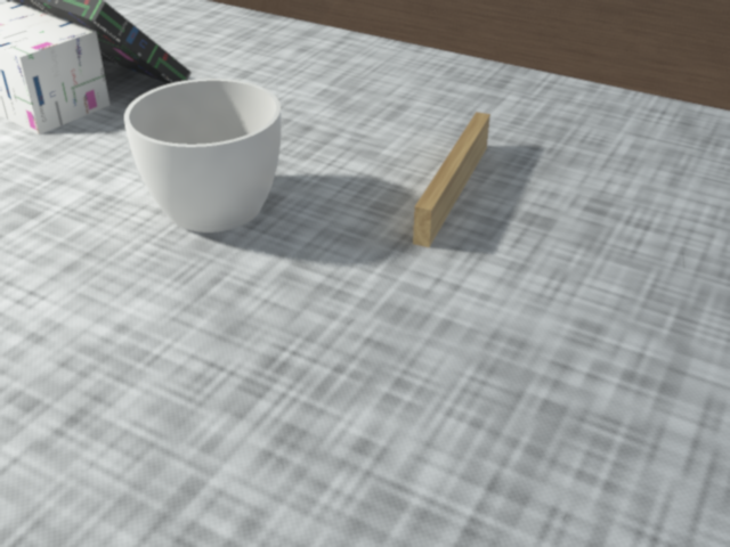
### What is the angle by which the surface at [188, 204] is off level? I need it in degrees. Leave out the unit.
74

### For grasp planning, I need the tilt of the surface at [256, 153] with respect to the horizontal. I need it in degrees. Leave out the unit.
86

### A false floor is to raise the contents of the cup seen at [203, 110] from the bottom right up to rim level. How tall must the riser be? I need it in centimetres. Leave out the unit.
5.6

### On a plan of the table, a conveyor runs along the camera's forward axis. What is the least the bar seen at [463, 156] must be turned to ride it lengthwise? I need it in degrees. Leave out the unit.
21

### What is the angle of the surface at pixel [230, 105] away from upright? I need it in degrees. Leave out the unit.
5

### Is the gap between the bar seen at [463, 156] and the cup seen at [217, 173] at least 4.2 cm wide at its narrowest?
Yes.

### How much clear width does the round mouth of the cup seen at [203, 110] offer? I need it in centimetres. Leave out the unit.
8.0

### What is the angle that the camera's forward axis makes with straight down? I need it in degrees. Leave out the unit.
53

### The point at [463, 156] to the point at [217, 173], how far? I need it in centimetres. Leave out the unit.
14.8

